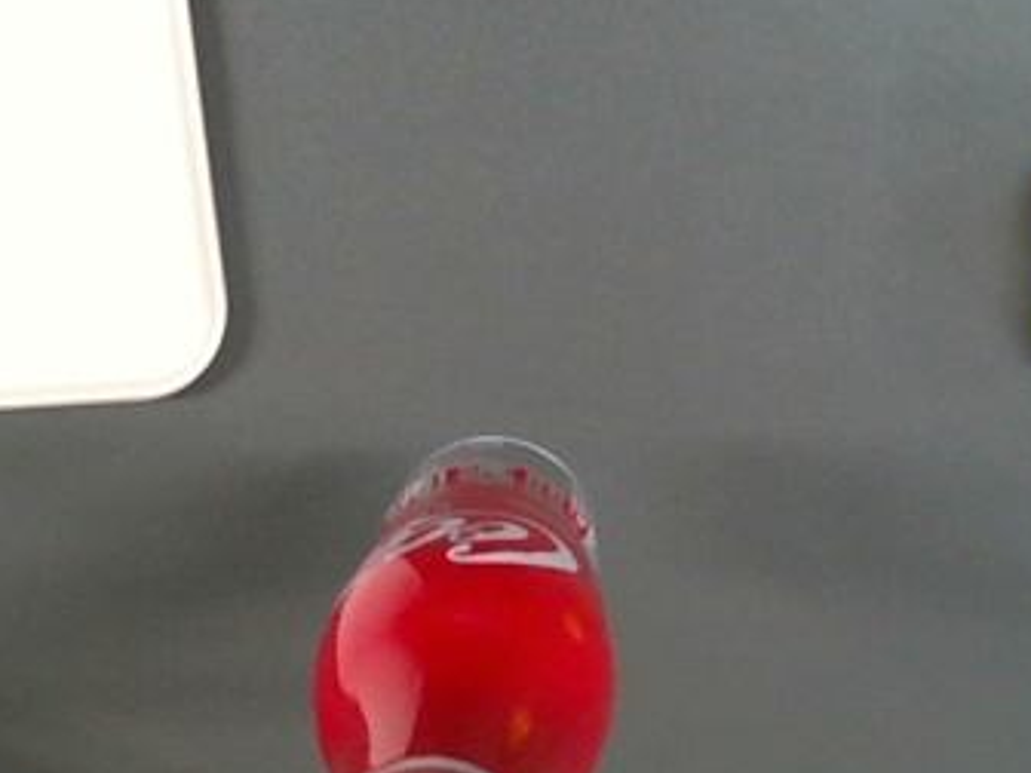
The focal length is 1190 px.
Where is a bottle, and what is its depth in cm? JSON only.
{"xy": [467, 657], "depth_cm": 17.6}
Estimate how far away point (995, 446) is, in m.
0.45
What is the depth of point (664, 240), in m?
0.43
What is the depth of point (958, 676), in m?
0.48
